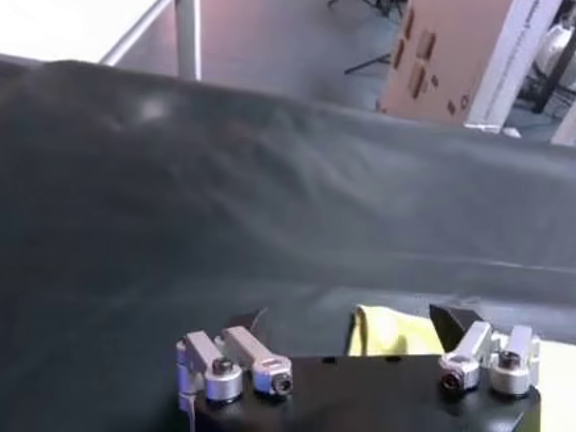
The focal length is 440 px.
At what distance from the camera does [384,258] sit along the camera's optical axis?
276 millimetres

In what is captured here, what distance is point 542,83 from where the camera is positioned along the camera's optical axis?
7.675ft

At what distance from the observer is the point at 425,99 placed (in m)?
1.341

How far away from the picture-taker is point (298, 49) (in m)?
2.478

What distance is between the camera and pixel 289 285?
25.4 centimetres

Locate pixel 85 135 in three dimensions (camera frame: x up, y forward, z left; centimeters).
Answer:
(5.9, 33.2, 14.7)

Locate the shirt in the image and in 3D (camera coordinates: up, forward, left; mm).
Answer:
(394, 327), at (-62, 238, -60)

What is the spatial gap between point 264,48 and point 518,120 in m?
1.422

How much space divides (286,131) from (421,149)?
117 mm

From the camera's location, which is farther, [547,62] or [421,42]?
[547,62]

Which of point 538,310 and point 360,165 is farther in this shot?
point 360,165

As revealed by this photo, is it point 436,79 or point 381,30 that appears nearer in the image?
point 436,79

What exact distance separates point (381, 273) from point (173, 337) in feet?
0.411

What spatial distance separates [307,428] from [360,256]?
0.148 metres

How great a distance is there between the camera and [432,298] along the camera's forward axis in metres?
0.257

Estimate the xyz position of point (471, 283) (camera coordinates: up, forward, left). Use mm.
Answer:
(-44, 267, -118)

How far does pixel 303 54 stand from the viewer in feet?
8.014

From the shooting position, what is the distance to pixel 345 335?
0.770ft
